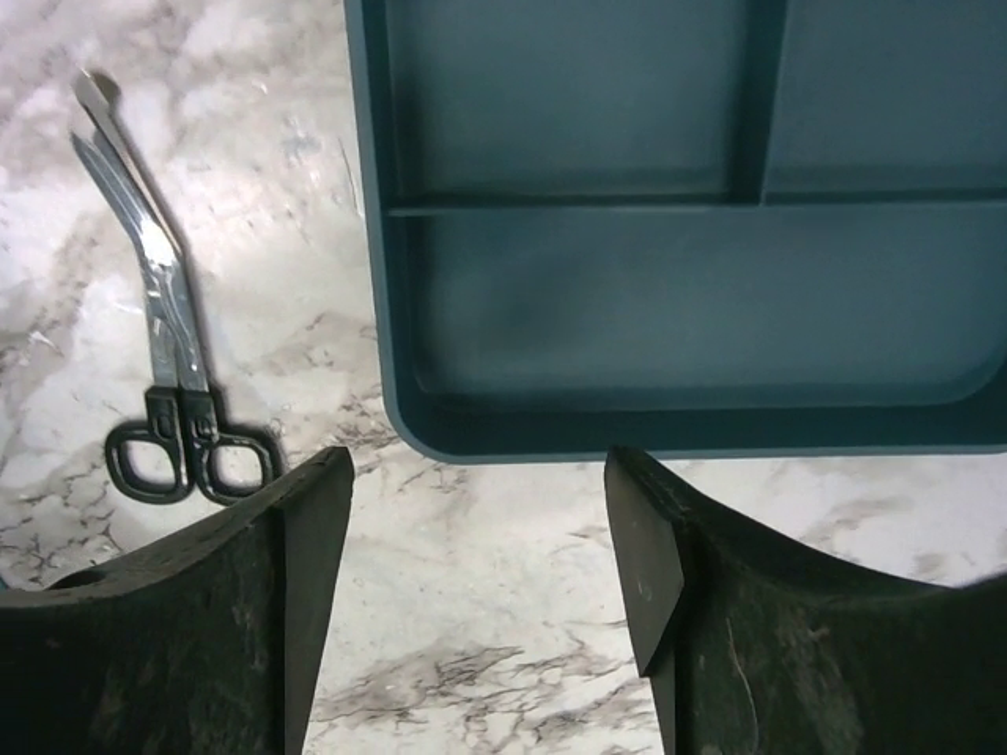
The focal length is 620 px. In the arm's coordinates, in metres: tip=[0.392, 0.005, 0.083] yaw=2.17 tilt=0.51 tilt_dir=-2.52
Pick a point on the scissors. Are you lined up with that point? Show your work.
Scissors: at (183, 425)
Spot straight below the gripper: (486, 363)
Error right in the image ≈ -0.107 m
Error up in the image ≈ -0.022 m
Image right, in the arm's axes = (cos(yaw), sin(yaw)) = (cos(2.17), sin(2.17)) = (-0.564, 0.826)
Image up, in the arm's axes = (-sin(yaw), cos(yaw)) = (-0.826, -0.564)
Move = error right × image right + error up × image up = -0.107 × (-0.564, 0.826) + (-0.022) × (-0.826, -0.564) = (0.079, -0.076) m
Goal = tip + move = (0.392, 0.005) + (0.079, -0.076) = (0.471, -0.071) m
Distance to move = √(0.079² + (-0.076)²) = 0.110 m
Lined up (within 0.02 m)? 0.110 ≥ 0.02, so no
